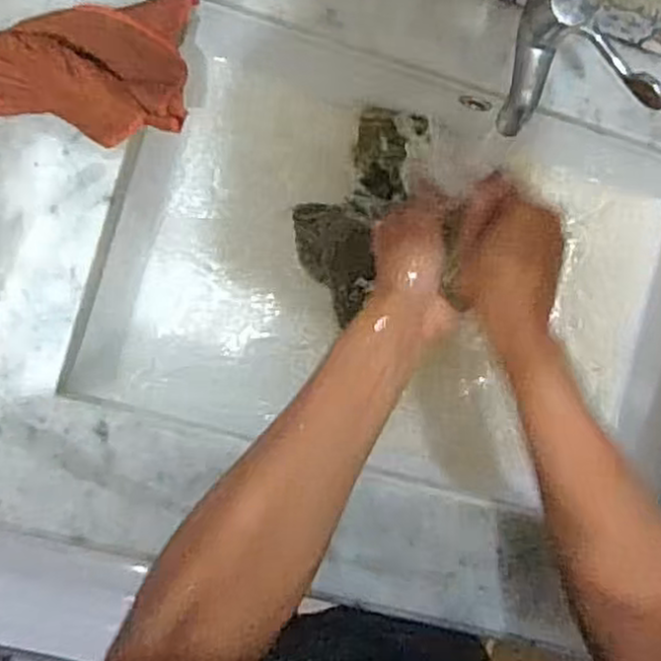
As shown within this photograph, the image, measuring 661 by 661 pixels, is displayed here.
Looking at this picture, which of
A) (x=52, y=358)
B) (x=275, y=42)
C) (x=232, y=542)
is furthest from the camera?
(x=275, y=42)

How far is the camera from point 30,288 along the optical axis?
1.689ft

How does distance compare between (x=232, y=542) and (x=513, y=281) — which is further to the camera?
(x=513, y=281)

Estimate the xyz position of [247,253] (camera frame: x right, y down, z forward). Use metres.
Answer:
(-0.071, -0.070, 0.654)

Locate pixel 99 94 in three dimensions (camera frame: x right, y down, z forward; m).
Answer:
(-0.141, -0.148, 0.465)

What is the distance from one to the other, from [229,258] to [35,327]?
0.604 ft

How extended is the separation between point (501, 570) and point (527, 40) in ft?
1.23

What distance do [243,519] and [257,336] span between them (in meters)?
0.27

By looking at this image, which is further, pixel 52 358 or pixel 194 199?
pixel 194 199

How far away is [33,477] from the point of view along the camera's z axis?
0.53 m

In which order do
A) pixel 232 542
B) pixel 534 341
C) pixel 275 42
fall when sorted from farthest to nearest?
pixel 275 42 → pixel 534 341 → pixel 232 542

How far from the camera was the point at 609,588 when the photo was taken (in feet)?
1.34

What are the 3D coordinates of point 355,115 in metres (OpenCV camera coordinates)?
(0.023, -0.188, 0.623)

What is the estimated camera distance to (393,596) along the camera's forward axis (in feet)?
1.77

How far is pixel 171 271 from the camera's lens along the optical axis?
0.64 meters

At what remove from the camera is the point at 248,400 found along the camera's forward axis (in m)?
0.66

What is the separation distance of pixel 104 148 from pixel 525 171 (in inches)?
14.09

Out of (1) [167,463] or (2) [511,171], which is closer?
(1) [167,463]

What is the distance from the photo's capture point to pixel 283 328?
0.66 meters

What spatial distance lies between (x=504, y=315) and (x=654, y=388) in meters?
0.21

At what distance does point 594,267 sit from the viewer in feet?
2.15

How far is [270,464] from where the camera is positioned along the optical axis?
0.43 m

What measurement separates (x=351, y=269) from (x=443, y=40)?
21.1 centimetres
